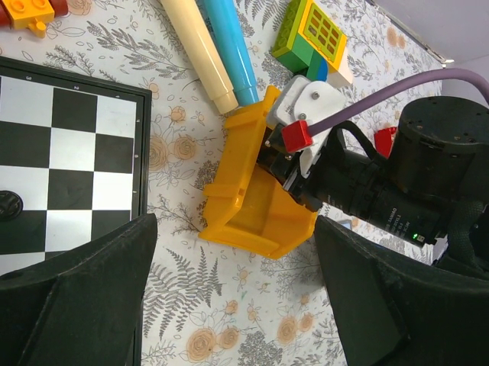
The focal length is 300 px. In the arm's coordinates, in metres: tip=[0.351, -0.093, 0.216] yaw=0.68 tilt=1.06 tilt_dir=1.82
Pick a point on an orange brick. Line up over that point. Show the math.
Orange brick: at (30, 14)
Going straight down, the gripper lands at: (128, 209)
Offset right in the picture ≈ -0.085 m
Offset up in the picture ≈ 0.160 m
Picture right, in the arm's axes = (cos(yaw), sin(yaw)) = (cos(0.68), sin(0.68)) = (0.778, 0.629)
Picture up, in the arm's axes = (-sin(yaw), cos(yaw)) = (-0.629, 0.778)
Move = offset right × picture right + offset up × picture up = -0.085 × (0.778, 0.629) + 0.160 × (-0.629, 0.778) = (-0.167, 0.071) m
New position = tip + move = (0.351, -0.093) + (-0.167, 0.071) = (0.184, -0.022) m
Length of the move = √((-0.167)² + 0.071²) = 0.181 m
Lined up to begin with (within 0.02 m)? 0.181 ≥ 0.02, so no
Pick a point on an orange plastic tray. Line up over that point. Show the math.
Orange plastic tray: at (256, 210)
Going straight down, the gripper lands at: (128, 209)
Offset right in the picture ≈ 0.176 m
Offset up in the picture ≈ -0.005 m
Picture right, in the arm's axes = (cos(yaw), sin(yaw)) = (cos(0.68), sin(0.68)) = (0.778, 0.629)
Picture up, in the arm's axes = (-sin(yaw), cos(yaw)) = (-0.629, 0.778)
Move = offset right × picture right + offset up × picture up = 0.176 × (0.778, 0.629) + (-0.005) × (-0.629, 0.778) = (0.140, 0.107) m
New position = tip + move = (0.351, -0.093) + (0.140, 0.107) = (0.491, 0.014) m
Length of the move = √(0.140² + 0.107²) = 0.176 m
Lined up to begin with (within 0.02 m)? 0.176 ≥ 0.02, so no
